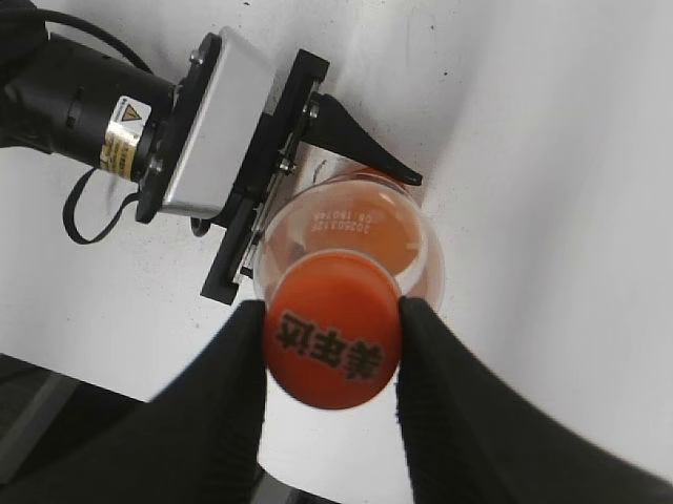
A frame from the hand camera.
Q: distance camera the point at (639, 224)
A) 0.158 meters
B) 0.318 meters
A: B
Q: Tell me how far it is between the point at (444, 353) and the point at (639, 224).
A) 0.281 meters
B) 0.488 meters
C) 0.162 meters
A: A
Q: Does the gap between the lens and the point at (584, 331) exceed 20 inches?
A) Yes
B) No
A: B
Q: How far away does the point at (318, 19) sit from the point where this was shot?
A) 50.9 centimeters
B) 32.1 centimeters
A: B
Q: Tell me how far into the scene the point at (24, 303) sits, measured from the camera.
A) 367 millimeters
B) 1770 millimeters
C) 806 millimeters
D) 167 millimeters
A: A
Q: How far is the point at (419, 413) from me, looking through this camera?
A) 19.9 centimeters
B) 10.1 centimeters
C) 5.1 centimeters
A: B
